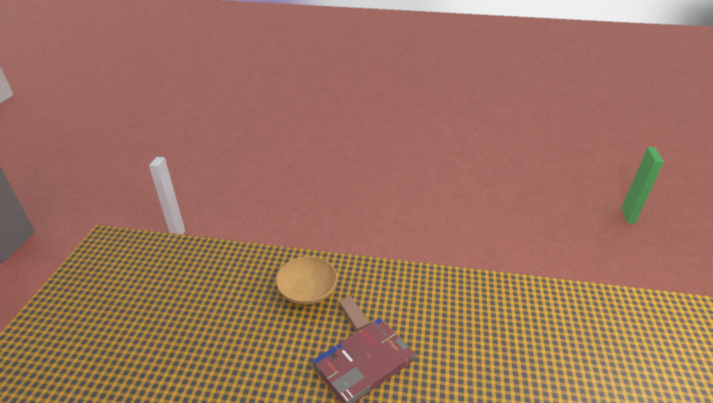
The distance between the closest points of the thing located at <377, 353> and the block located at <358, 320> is 6 mm.
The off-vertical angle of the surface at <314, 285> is 90 deg.
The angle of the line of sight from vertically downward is 52 deg.
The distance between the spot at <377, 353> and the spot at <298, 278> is 273 mm.
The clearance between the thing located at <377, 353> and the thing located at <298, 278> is 105 mm.
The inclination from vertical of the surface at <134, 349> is 90 deg.
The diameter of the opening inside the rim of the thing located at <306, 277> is 129 mm.
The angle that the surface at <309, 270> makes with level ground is 36 deg.
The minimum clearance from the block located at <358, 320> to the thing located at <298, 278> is 24 mm.
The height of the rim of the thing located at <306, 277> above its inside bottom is 35 mm.
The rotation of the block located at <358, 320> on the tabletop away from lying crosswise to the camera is 62 deg.
